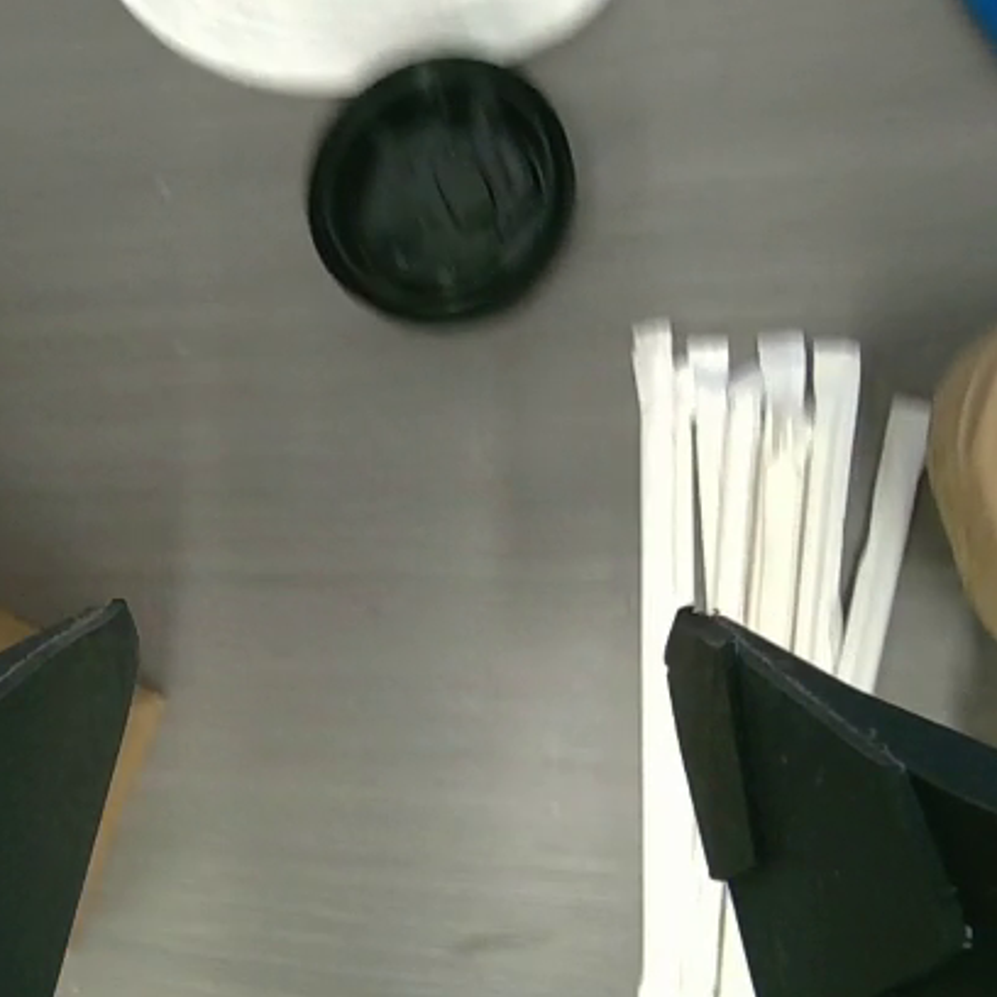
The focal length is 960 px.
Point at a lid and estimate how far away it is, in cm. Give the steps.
Location: (441, 199)
Endpoints: (311, 190), (575, 190)
Size in the image = 575 - 311 = 264 px
Real size ~ 9.1 cm
Depth = focal length * real size / size in the image = 960 * 9.1 / 264 = 33.1 cm
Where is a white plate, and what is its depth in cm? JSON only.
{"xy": [287, 10], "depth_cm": 34.8}
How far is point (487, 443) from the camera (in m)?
0.35
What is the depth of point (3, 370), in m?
0.40
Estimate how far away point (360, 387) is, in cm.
36.1
